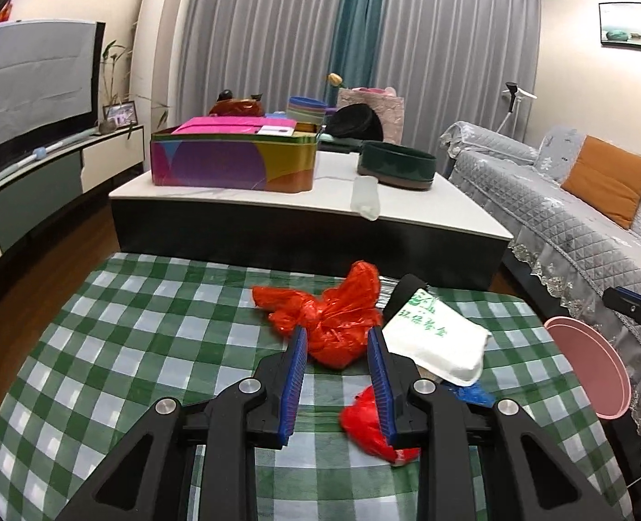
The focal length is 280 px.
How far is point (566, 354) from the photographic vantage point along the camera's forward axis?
15.74 inches

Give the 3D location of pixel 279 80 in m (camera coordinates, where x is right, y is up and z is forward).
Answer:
(-0.324, 1.337, 1.769)

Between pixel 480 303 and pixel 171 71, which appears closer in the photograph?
pixel 480 303

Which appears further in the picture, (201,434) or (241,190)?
(241,190)

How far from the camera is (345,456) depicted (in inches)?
7.13

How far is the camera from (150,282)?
32.8 centimetres

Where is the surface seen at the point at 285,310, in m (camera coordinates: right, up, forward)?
(-0.034, -0.048, 0.272)

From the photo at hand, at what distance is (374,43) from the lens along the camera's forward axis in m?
1.59

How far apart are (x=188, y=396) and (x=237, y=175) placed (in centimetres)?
26.6

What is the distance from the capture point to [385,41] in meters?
1.57

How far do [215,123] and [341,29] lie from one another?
1.86 meters

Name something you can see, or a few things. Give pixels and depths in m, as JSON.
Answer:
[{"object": "white foam container", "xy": [439, 344], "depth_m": 0.223}]

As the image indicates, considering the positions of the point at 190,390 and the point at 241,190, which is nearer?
the point at 190,390

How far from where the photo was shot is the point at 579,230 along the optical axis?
1.946 ft

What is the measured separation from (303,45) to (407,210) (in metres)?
1.99

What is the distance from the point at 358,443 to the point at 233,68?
2.31 m

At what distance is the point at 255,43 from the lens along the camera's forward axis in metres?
1.60

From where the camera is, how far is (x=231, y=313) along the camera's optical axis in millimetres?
305
